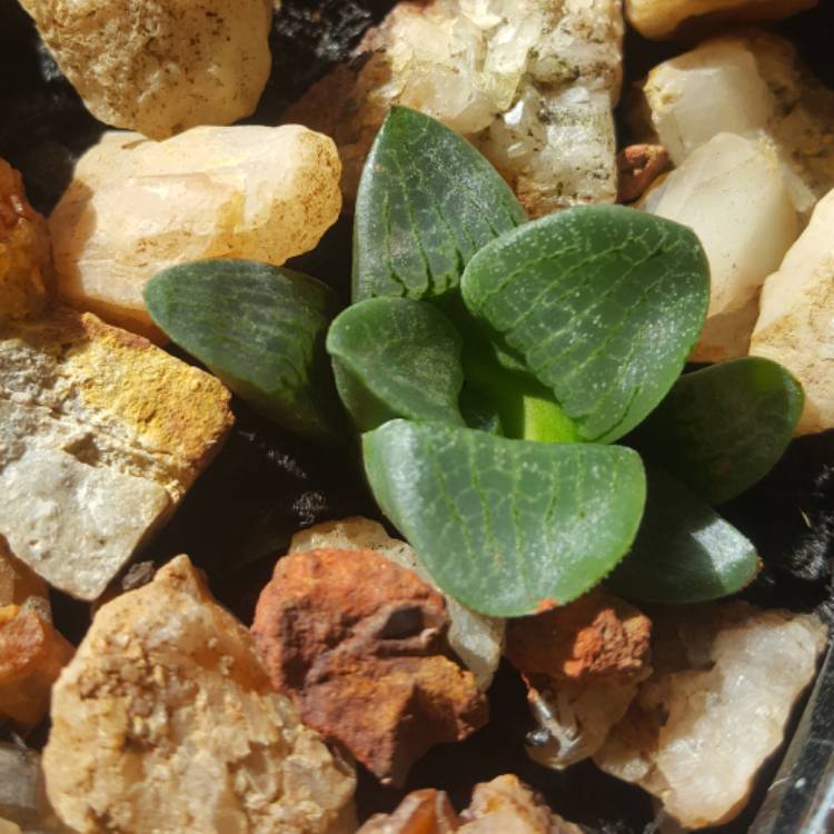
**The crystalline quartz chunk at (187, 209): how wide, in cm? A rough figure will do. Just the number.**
1

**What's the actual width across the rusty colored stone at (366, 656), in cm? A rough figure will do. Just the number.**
1

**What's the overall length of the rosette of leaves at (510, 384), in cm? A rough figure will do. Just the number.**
3

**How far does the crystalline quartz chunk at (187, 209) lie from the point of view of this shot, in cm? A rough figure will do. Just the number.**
8

